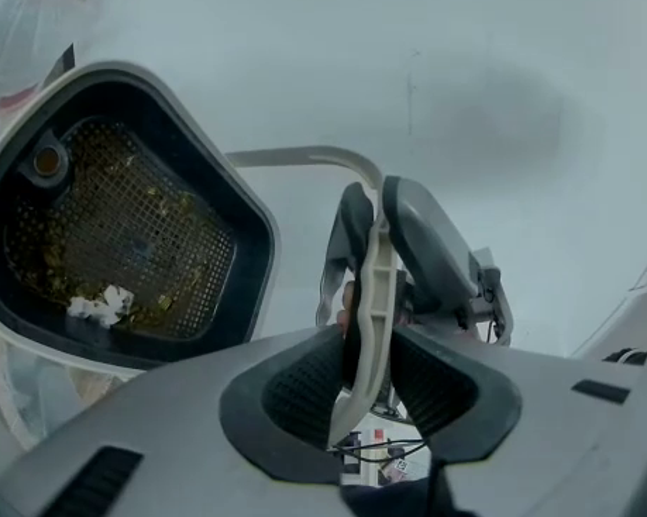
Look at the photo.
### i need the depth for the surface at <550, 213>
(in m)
Approx. 0.272 m.

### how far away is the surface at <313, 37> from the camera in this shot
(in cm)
Approx. 21.5 cm.

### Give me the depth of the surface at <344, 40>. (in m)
Approx. 0.209 m.

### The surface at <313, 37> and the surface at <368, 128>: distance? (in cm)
Approx. 16.7 cm.

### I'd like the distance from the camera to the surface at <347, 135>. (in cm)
Approx. 29.9 cm.

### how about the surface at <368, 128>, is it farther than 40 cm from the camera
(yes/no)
No.

